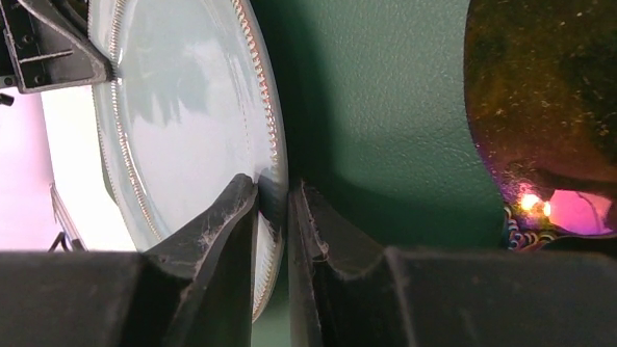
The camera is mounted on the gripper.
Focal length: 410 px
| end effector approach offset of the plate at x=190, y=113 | 5.8cm |
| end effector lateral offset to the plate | 4.3cm left |
